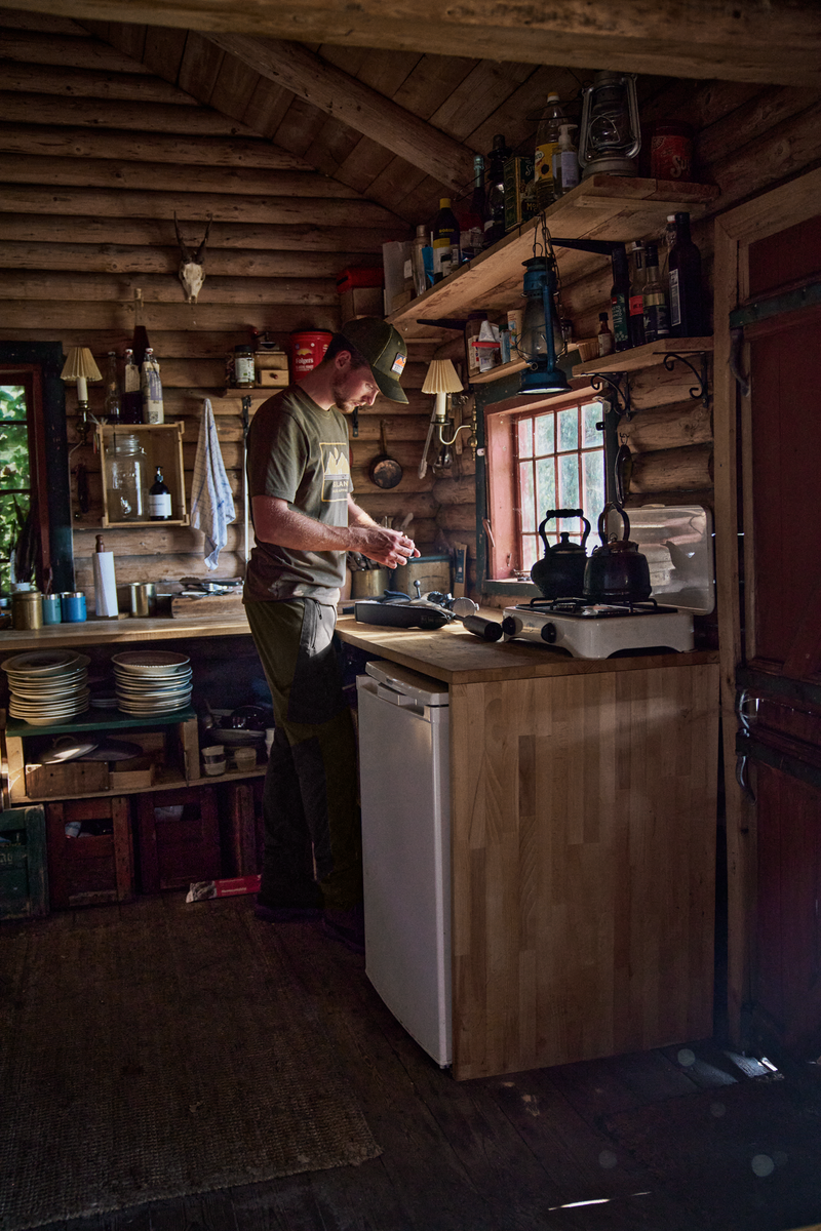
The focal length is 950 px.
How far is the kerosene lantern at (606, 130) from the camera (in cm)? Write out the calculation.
Opposite edges: (610, 70), (610, 174)
Actual size ≈ 26.9 cm
Size in pixels = 174 - 70 = 104 px
Distance = focal length × actual size / size in pixels = 950 × 26.9 / 104 = 245.7 cm
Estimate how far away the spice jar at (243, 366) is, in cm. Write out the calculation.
Opposite edges: (244, 344), (244, 388)
Actual size ≈ 19.2 cm
Size in pixels = 388 - 344 = 44 px
Distance = focal length × actual size / size in pixels = 950 × 19.2 / 44 = 414.5 cm
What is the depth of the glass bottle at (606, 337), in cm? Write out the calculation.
Opposite edges: (603, 311), (606, 355)
Actual size ≈ 12.8 cm
Size in pixels = √((606 - 603)² + (355 - 311)²) = 44 px
Distance = focal length × actual size / size in pixels = 950 × 12.8 / 44 = 276.4 cm
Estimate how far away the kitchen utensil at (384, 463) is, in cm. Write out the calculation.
Opposite edges: (379, 421), (400, 480)
Actual size ≈ 30.9 cm
Size in pixels = √((400 - 379)² + (480 - 421)²) = 63 px
Distance = focal length × actual size / size in pixels = 950 × 30.9 / 63 = 466.0 cm
